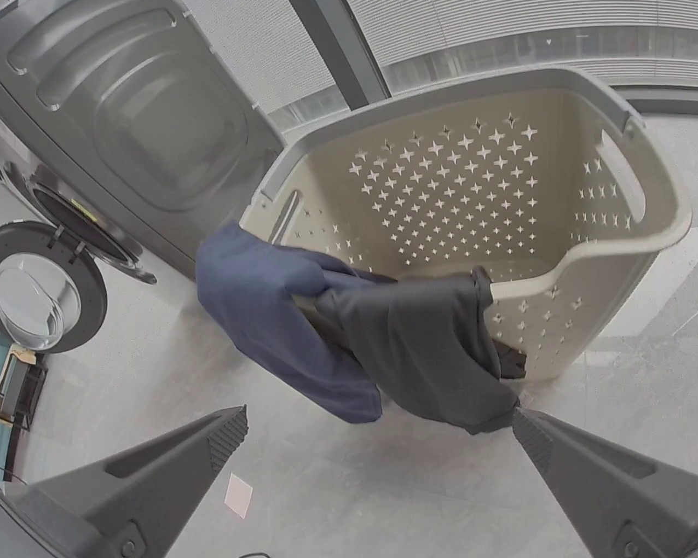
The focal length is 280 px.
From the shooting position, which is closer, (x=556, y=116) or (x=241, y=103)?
(x=556, y=116)

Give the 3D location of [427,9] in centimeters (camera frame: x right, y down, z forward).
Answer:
(19.9, -73.1, 55.9)

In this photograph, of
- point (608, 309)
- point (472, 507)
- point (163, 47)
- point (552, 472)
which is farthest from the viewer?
point (163, 47)

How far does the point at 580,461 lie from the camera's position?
0.06 metres

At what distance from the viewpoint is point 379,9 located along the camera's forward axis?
59.3 cm

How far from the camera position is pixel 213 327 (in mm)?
833

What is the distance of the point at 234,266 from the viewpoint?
23.4 cm

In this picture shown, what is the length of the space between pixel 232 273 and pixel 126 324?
1.44m

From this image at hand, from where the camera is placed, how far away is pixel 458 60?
2.177ft

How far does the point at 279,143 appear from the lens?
2.054ft

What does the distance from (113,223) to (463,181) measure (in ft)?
1.72

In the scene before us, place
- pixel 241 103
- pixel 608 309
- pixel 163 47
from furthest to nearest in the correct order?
pixel 241 103, pixel 163 47, pixel 608 309

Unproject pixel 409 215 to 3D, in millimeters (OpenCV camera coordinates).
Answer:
(100, -105, 456)

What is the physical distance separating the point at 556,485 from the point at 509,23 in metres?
0.94

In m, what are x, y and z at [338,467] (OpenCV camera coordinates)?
(-0.023, 0.330, 0.445)

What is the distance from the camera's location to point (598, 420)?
291mm

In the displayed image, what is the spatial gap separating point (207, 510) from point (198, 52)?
0.97 meters

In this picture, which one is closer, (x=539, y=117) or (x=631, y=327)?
(x=539, y=117)

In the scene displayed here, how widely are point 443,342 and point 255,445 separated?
21.42 inches

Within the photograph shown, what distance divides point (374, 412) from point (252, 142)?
0.57 meters

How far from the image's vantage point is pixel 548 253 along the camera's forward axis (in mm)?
415

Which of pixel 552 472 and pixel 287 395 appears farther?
pixel 287 395

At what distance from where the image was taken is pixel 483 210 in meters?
0.40
